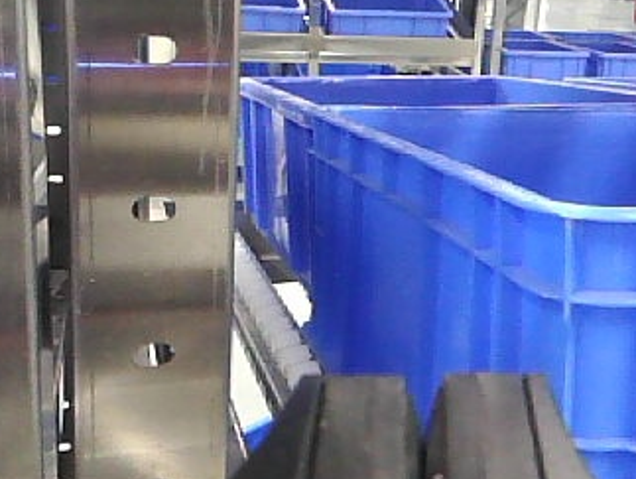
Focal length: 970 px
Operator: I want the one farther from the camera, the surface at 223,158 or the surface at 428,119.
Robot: surface at 428,119
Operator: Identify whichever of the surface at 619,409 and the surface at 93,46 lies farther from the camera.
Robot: surface at 619,409
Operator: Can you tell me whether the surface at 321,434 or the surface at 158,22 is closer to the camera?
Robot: surface at 321,434
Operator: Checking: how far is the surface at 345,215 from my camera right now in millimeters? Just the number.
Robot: 556
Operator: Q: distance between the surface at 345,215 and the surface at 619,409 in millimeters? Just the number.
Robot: 257
